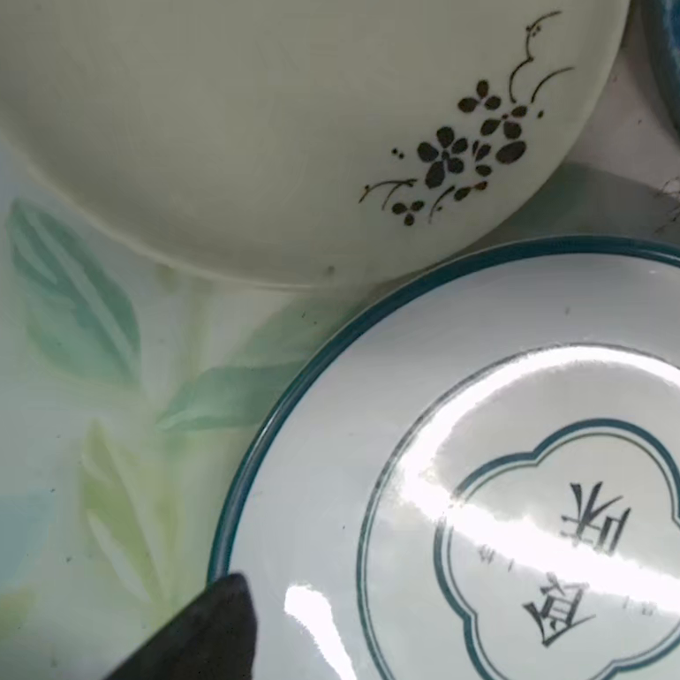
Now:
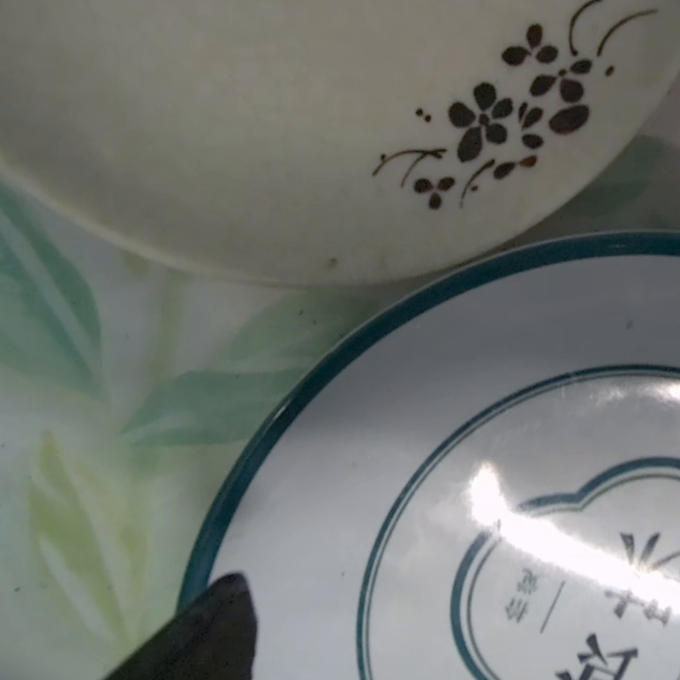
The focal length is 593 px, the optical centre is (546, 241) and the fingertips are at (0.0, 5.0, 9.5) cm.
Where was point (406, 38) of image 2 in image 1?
[382, 95]
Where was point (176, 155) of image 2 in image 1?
[204, 192]
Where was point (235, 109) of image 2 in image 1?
[249, 155]
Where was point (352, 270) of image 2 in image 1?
[345, 276]
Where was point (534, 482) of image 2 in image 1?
[498, 444]
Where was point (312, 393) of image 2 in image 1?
[314, 377]
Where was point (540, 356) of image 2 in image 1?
[498, 338]
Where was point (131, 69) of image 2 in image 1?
[167, 126]
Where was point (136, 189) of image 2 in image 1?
[174, 219]
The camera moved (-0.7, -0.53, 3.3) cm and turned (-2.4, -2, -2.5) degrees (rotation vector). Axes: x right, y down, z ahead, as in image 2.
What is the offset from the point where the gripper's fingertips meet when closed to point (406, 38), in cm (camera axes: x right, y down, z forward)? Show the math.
In image 1: (382, 95)
Lens distortion: small
With the camera's turn undone = (382, 95) rotated by (2.4, 2, 2.5) degrees = (409, 63)
Shift in y = 63 − 38 = 25 px
Pixels from centre = 63 − 241 = -178 px
Depth = (focal length × move down − pixels from centre × move ahead) ÷ shift = (593 × (-0.53) − (-178) × 3.3) ÷ 25 = (-314.29 − (-587.4)) ÷ 25 = 273.11 ÷ 25 = 10.9 cm
Right of the camera ≈ -2.6 cm
Down from the camera ≈ -3.5 cm
Offset = (right, down, depth) − fingertips = (-2.6, -3.5, 10.9) − (0.0, 5.0, 9.5) = (-2.6, -8.5, 1.4) cm
Between the fingers? no
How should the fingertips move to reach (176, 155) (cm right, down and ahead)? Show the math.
In image 1: (204, 192)
Lens distortion: small
With the camera's turn undone = (204, 192) rotated by (2.4, 2, 2.5) degrees = (232, 154)
Shift in x = 232 − 176 = 56 px
Pixels from centre = 232 − 546 = -314 px
Depth = (focal length × move right − pixels from centre × move ahead) ÷ shift = (593 × (-0.7) − (-314) × 3.3) ÷ 56 = (-415.1 − (-1036.2)) ÷ 56 = 621.1 ÷ 56 = 11.1 cm
Right of the camera = (x − centre x) × depth ÷ focal length = (176 − 546) × 11.1 ÷ 593 = -6.9 cm
Down from the camera = (y − centre y) × depth ÷ focal length = (155 − 241) × 11.1 ÷ 593 = -1.6 cm
Offset = (right, down, depth) − fingertips = (-6.9, -1.6, 11.1) − (0.0, 5.0, 9.5) = (-6.9, -6.6, 1.6) cm
Between the fingers? no
